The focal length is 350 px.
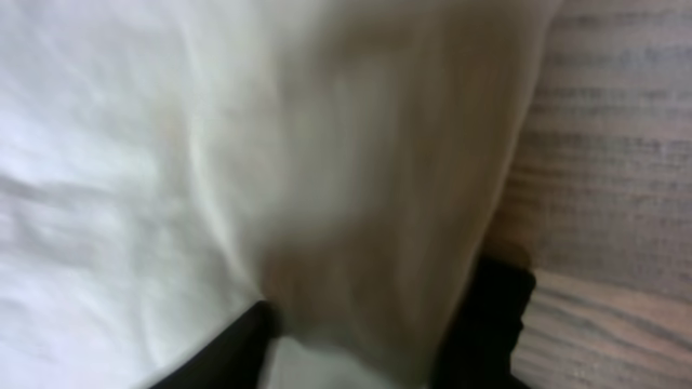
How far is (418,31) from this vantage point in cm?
8.9

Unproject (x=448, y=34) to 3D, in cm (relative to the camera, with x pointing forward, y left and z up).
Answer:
(8.9, -2.6, 4.1)

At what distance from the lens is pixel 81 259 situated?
98 millimetres

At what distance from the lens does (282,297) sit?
0.093m

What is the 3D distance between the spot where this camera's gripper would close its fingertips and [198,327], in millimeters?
41

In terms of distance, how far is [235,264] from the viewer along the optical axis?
94 millimetres

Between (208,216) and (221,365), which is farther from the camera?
(208,216)

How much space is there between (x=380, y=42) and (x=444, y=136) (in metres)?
0.029

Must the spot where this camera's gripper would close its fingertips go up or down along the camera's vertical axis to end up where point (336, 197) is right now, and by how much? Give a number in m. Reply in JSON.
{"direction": "up", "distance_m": 0.033}

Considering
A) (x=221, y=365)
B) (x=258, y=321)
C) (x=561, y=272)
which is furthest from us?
(x=561, y=272)

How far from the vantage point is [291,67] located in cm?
8.9

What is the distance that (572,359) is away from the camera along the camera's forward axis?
10.8 centimetres

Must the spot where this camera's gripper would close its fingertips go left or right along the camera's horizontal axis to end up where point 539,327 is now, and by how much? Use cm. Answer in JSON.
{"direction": "right", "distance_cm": 6.1}

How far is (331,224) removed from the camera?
0.090 metres

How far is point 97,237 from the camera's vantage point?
0.315 feet

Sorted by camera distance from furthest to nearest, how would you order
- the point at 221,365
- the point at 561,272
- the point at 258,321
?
1. the point at 561,272
2. the point at 258,321
3. the point at 221,365

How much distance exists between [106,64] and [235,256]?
0.060 metres

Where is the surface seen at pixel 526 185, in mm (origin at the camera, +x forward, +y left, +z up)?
(100, -51, 3)

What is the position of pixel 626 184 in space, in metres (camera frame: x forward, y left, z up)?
(0.090, -0.073, 0.003)

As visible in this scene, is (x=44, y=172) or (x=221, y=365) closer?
(x=221, y=365)

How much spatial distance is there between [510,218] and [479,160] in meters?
0.022

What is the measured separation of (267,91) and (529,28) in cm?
6.9

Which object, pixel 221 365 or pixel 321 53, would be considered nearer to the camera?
pixel 221 365

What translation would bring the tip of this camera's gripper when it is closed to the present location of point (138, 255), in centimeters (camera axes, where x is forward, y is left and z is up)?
(0.1, 5.7, 1.7)

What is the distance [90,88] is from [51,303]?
2.43 inches

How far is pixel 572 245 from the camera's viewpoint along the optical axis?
100mm
